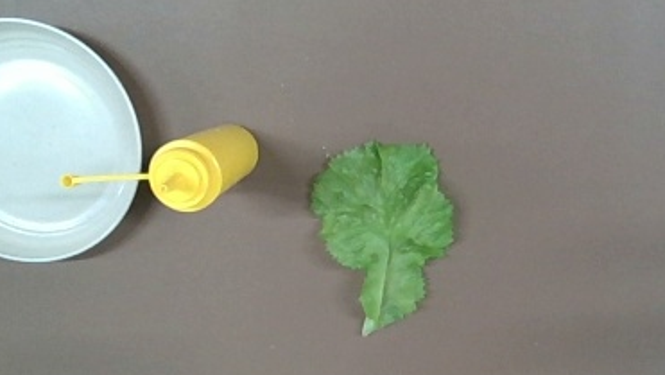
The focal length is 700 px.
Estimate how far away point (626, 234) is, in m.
0.603
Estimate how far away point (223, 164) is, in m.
0.462
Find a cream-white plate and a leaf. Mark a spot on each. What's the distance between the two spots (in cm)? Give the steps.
Cream-white plate: at (13, 104), depth ≈ 57.3 cm
Leaf: at (384, 212), depth ≈ 58.2 cm
Difference in the image plane ≈ 32.1 cm
Depth difference = 58.2 - 57.3 = 0.9 cm
Straight-line distance = √(difference in the image plane² + depth difference²) = √(32.1² + 0.9²) = 32.1 cm
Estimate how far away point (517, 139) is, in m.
0.585
